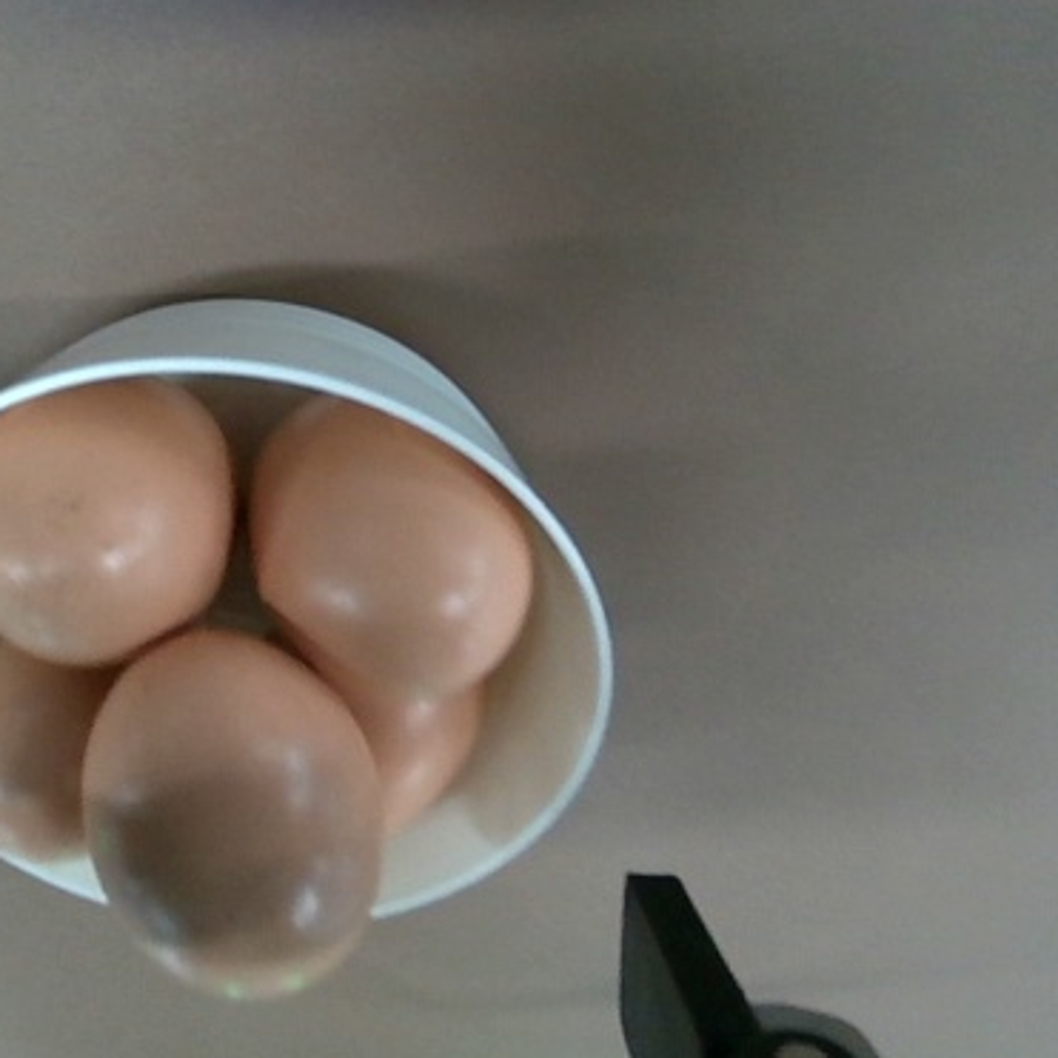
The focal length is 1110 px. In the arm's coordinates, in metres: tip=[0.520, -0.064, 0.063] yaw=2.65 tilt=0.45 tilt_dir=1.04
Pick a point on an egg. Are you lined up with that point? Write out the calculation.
Egg: pixel (232, 808)
Where the gripper would land: (307, 893)
Offset right in the picture ~ -0.009 m
Offset up in the picture ~ 0.023 m
Picture right, in the arm's axes = (cos(yaw), sin(yaw)) = (cos(2.65), sin(2.65)) = (-0.882, 0.472)
Picture up, in the arm's axes = (-sin(yaw), cos(yaw)) = (-0.472, -0.882)
Move = offset right * picture right + offset up * picture up = -0.009 * (-0.882, 0.472) + 0.023 * (-0.472, -0.882) = (-0.003, -0.025) m
Target = tip + move = (0.520, -0.064) + (-0.003, -0.025) = (0.517, -0.089) m
Distance to move = sqrt((-0.003)**2 + (-0.025)**2) = 0.025 m
Lined up (within 0.02 m)? 0.025 >= 0.02, so no
